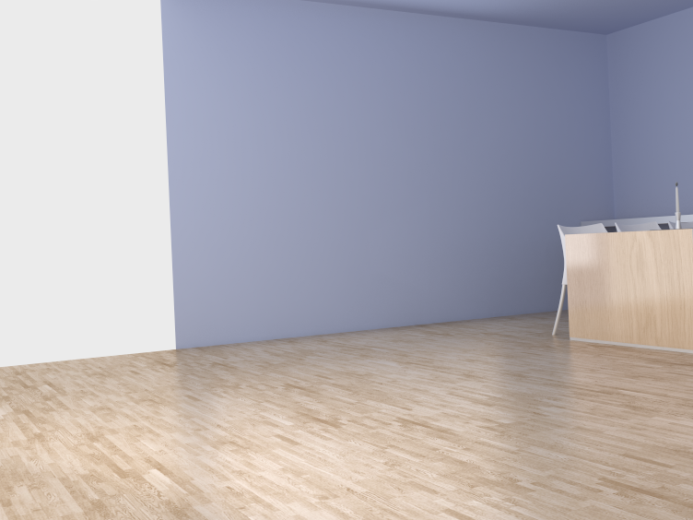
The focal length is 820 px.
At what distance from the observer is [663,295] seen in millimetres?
4927

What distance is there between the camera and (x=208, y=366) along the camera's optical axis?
505cm

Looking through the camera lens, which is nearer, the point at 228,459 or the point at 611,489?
the point at 611,489

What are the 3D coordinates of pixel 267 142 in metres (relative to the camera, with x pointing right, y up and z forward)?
(-0.62, 0.92, 6.38)

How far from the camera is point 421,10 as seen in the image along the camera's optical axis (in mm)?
7007

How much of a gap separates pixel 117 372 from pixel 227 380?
0.89 metres

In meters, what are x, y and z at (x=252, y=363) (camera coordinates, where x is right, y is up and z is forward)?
(-0.59, -0.65, 5.09)

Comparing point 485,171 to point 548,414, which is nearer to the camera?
point 548,414

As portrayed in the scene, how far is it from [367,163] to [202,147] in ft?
4.75

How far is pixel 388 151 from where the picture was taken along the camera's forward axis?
22.7 feet

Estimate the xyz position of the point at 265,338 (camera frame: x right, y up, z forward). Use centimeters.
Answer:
(-63, -61, 637)

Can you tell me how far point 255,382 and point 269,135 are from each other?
102 inches

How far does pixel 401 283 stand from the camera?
699 centimetres

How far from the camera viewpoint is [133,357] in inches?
222

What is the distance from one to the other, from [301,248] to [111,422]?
3.22 m

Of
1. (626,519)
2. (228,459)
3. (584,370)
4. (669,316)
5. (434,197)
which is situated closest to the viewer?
(626,519)

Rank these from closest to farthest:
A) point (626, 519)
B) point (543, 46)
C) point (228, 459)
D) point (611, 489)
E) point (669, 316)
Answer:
point (626, 519)
point (611, 489)
point (228, 459)
point (669, 316)
point (543, 46)

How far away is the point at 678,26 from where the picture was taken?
748cm

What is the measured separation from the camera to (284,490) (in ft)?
7.87

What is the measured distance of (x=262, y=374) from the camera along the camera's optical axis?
463 cm

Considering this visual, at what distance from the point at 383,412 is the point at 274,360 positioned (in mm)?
1824

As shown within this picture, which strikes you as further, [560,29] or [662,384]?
[560,29]

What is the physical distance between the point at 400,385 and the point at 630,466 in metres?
1.67
